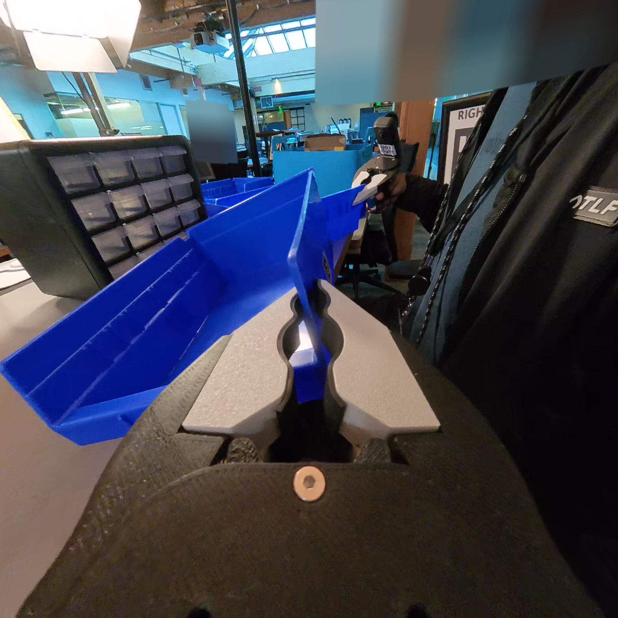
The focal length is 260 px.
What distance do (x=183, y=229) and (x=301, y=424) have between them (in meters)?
0.447

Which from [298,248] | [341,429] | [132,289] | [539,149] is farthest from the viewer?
[132,289]

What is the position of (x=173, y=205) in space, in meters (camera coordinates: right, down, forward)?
(-0.249, -0.190, 0.477)

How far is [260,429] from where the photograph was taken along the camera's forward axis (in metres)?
0.068

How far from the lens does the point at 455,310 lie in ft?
0.884

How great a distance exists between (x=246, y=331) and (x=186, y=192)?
0.515 metres

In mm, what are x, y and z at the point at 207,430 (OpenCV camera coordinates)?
(-25, 30, 64)

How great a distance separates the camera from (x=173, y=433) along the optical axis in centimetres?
6.3

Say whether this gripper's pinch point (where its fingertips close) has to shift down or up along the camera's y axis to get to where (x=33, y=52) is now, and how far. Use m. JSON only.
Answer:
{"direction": "up", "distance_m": 0.605}

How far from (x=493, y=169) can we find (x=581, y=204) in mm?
97

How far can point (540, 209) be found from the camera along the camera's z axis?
18.7 centimetres

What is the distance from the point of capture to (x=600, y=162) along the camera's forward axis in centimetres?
15.6

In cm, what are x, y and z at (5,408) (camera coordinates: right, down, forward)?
(-29.4, 9.7, 25.1)

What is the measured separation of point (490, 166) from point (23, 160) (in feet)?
1.562

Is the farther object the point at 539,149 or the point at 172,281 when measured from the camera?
the point at 172,281

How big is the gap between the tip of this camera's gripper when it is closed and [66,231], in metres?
0.358

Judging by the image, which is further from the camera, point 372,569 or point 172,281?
point 172,281

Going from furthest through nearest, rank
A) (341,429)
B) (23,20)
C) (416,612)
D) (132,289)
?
(23,20)
(132,289)
(341,429)
(416,612)

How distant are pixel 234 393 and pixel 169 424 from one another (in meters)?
0.017

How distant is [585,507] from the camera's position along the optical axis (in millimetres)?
174

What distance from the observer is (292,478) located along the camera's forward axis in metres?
0.051

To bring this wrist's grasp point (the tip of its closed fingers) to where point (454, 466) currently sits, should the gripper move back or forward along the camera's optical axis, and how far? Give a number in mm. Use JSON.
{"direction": "back", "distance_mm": 96}

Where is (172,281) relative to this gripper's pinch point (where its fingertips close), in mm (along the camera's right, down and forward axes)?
(-162, -16, 154)

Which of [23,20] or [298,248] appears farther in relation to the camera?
[23,20]

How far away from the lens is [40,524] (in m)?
0.171

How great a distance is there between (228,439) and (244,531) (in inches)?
0.83

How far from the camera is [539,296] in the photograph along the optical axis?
7.35 inches
